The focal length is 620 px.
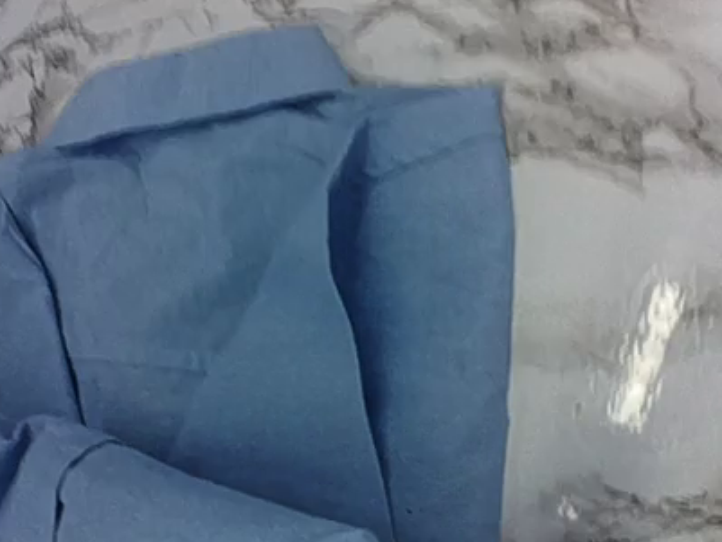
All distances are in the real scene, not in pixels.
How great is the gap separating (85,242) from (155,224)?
40mm

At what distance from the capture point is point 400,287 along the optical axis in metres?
0.19

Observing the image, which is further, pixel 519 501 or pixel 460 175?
pixel 460 175

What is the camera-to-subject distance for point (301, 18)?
0.829 ft

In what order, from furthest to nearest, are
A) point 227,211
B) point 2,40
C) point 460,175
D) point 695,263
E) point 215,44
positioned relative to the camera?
point 2,40 > point 215,44 > point 227,211 > point 460,175 > point 695,263

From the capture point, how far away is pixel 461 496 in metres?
0.17

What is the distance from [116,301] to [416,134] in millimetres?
133

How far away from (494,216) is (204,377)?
0.11m

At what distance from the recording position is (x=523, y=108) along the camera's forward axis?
0.658 ft

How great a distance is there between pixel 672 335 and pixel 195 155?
0.18 meters

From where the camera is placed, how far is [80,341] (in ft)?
0.77

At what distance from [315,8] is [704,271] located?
0.19 m

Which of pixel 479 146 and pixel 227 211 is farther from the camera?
pixel 227 211

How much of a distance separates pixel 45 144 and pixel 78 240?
68mm

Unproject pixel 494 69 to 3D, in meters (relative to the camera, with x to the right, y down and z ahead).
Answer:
(0.047, -0.071, 0.209)

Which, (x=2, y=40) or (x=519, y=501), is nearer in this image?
(x=519, y=501)

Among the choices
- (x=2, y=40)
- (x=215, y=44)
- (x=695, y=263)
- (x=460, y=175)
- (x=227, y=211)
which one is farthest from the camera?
(x=2, y=40)

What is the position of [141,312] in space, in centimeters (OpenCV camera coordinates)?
(-8.4, 1.6, 22.8)

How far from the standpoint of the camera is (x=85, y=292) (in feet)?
0.80

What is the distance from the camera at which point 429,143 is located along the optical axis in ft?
0.67

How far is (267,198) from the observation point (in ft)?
0.72

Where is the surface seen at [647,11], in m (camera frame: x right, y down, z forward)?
(0.102, -0.093, 0.193)

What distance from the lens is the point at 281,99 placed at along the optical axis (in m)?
0.23
